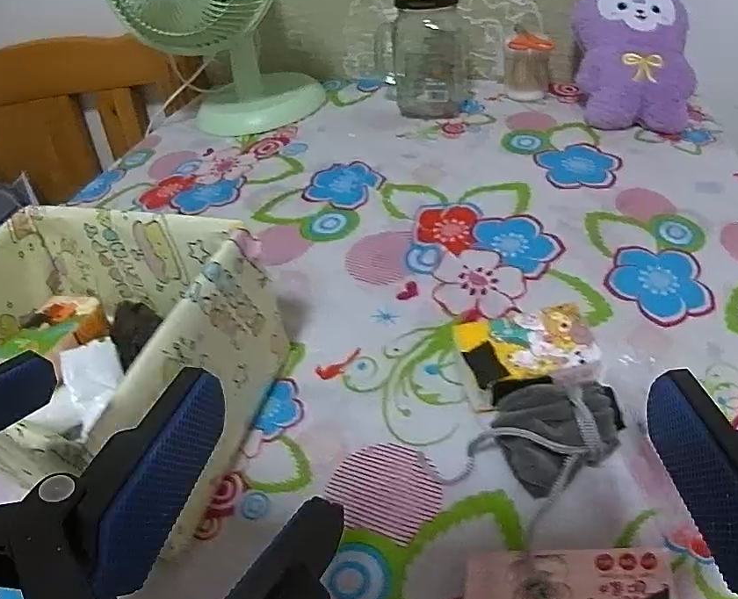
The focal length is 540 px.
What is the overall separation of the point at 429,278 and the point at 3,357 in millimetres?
293

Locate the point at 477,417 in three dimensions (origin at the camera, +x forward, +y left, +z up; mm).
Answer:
(285, -57, -65)

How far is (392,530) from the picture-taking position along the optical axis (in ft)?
0.801

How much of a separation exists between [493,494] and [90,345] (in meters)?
0.233

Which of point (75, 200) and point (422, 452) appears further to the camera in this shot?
point (75, 200)

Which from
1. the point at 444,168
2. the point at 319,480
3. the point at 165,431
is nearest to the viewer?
the point at 165,431

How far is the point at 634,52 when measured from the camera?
47.5 centimetres

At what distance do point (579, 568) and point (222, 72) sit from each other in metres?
0.797

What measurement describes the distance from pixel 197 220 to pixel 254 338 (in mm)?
71

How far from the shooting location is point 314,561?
3.95 inches

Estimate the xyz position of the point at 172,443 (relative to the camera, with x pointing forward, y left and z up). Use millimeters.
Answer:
(95, 37, -27)

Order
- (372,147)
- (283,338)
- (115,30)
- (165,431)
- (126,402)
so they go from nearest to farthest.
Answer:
(165,431) < (126,402) < (283,338) < (372,147) < (115,30)

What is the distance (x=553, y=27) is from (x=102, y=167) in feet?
2.820

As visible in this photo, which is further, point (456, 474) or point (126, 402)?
point (456, 474)

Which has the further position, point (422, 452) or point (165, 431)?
point (422, 452)

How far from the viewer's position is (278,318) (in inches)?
12.38

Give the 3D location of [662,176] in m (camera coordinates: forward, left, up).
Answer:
(0.441, -0.273, 0.110)

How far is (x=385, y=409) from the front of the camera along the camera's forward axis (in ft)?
0.981

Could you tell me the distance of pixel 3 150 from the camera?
0.978 m

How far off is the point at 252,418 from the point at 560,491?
170 mm

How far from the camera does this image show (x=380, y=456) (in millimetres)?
276

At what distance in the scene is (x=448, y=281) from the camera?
0.372 meters

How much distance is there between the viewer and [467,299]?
0.356 meters
